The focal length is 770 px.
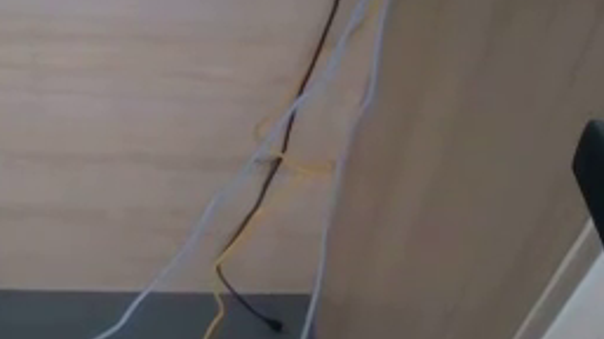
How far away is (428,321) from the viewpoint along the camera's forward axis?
724mm

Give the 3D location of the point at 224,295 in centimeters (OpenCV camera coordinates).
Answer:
(-12.5, 20.2, 123.8)

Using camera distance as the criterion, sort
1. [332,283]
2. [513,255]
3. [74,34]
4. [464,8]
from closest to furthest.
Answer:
[513,255] → [464,8] → [74,34] → [332,283]

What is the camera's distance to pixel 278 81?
0.94m

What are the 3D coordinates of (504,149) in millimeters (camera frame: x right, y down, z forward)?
(145, -14, 580)

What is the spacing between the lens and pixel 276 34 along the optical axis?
2.929 ft

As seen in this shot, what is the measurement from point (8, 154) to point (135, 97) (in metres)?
0.20

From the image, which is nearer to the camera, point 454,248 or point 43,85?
point 454,248

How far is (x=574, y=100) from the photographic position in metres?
0.49

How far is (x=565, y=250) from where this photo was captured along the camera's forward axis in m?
0.49

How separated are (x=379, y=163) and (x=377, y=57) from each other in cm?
11.9

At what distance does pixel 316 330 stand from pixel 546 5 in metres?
0.78

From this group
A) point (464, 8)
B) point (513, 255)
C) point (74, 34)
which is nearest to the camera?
point (513, 255)

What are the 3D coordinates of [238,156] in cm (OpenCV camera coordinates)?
(-8.5, -1.6, 102.7)

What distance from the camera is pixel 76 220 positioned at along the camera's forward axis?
109.5 centimetres

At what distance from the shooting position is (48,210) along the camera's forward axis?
1078mm

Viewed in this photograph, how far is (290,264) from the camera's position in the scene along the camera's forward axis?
1.20 meters

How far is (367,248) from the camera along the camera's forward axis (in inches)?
36.55

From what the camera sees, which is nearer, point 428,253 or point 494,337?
point 494,337

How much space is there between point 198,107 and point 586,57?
22.28 inches

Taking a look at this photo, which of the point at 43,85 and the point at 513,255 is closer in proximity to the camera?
the point at 513,255

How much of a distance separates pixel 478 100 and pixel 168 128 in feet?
1.53

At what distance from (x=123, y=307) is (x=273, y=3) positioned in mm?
581
